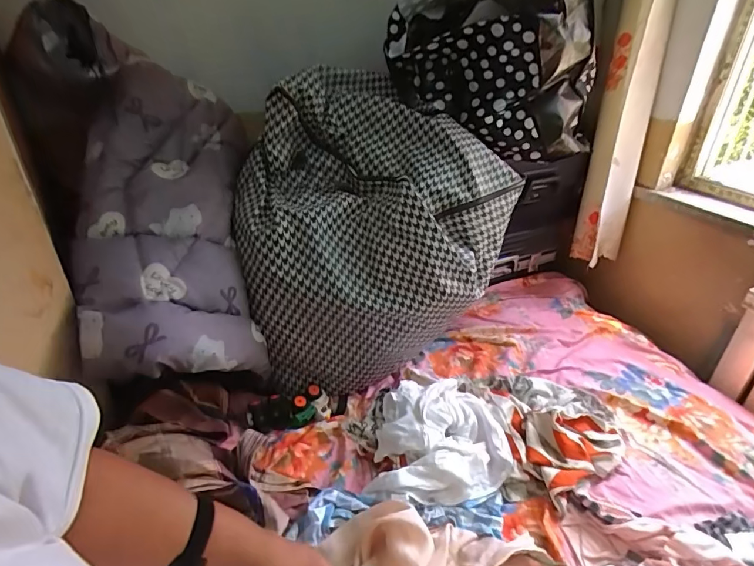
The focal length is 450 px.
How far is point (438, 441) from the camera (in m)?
0.991
